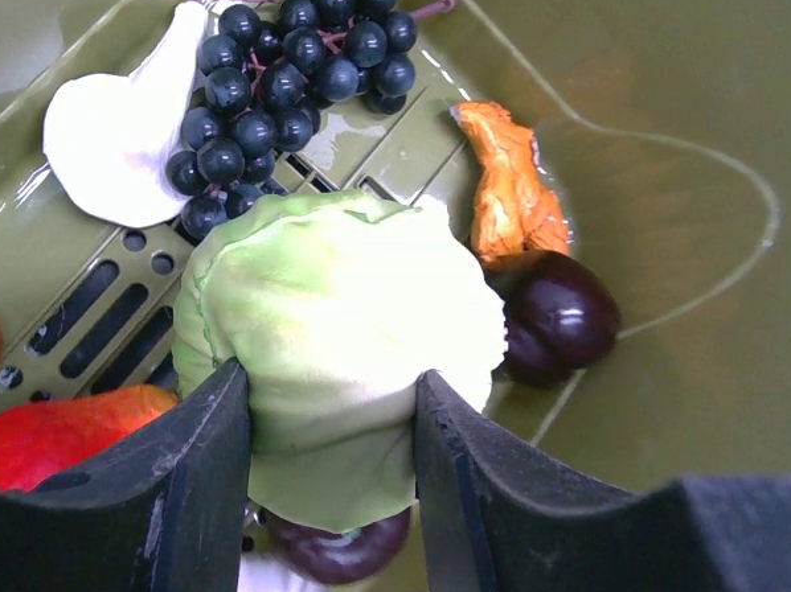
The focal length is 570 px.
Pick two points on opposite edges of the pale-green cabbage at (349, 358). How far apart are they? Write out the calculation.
True size: about 7.5 cm
Endpoints: (254, 209), (411, 455)
Apparent size = sqrt((411 - 254)^2 + (455 - 209)^2) = 292 px
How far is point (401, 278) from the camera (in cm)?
13.6
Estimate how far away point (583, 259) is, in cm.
30.4
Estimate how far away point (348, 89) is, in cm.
24.6
